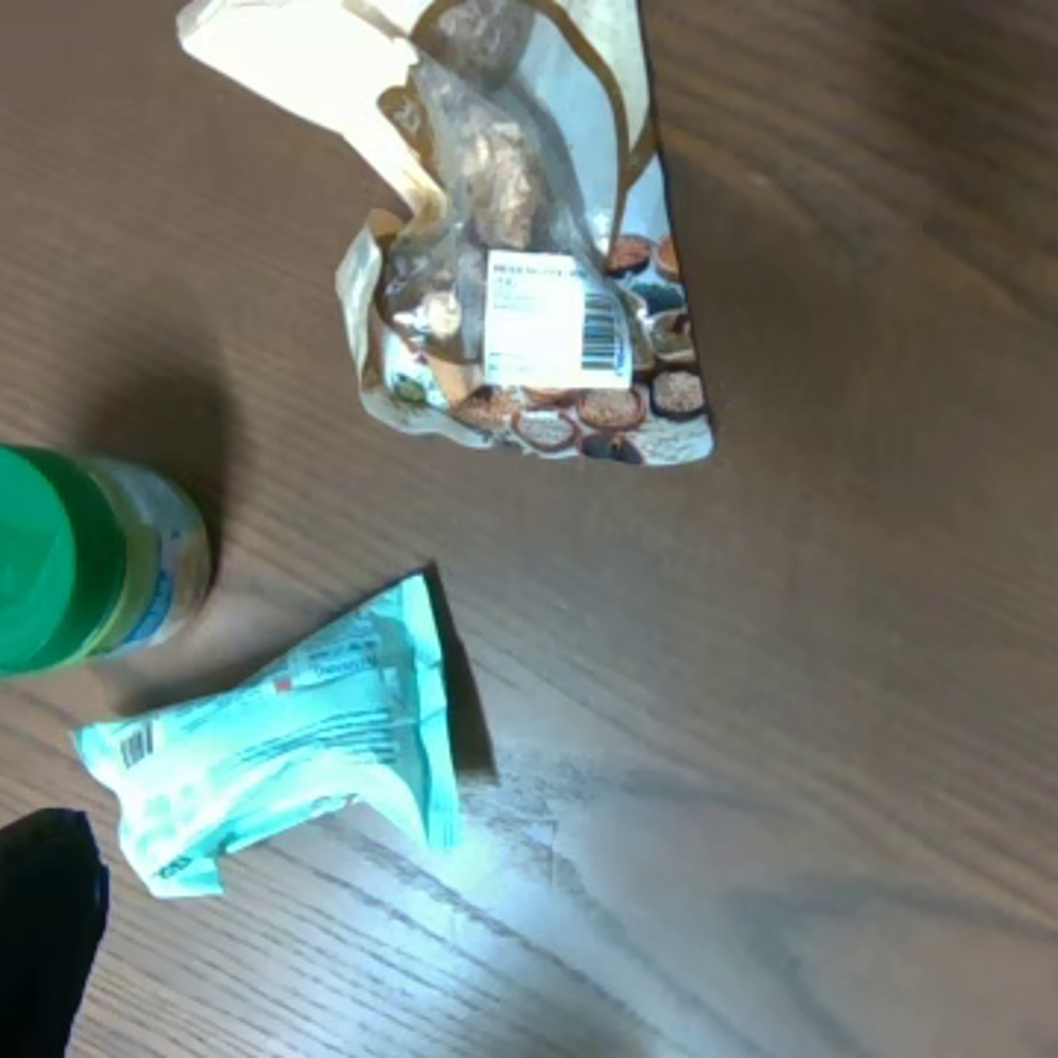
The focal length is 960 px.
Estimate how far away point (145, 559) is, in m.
0.28
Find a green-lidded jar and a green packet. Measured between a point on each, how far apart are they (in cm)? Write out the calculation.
Green-lidded jar: pixel (33, 556), depth ≈ 25.5 cm
Green packet: pixel (321, 736), depth ≈ 28.7 cm
Gap across the image ≈ 8.9 cm
Depth gap = 28.7 − 25.5 = 3.2 cm
Total distance = √(gap across the image² + depth gap²) = √(8.9² + 3.2²) = 9.5 cm
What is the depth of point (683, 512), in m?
0.32
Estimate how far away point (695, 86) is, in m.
0.32
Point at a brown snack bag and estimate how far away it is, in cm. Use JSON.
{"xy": [518, 307], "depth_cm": 29.4}
